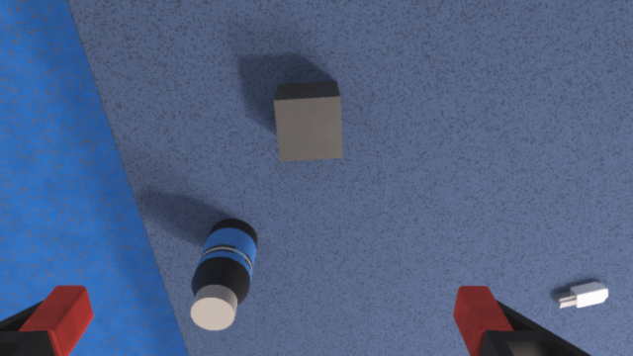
For this image, is the cube at (309,121) less than 680 millimeters away from the camera?
Answer:
yes
Guess how far the plug at (583,295) is from the lens. [millimeters] Tell me briefly.
Answer:
The scene depth at the plug at (583,295) is 391 millimeters.
So how far away from us is the bottle at (224,273) in this picture in millimeters? Use a full sentence.
Answer:
From the lens, the bottle at (224,273) is about 301 millimeters away.
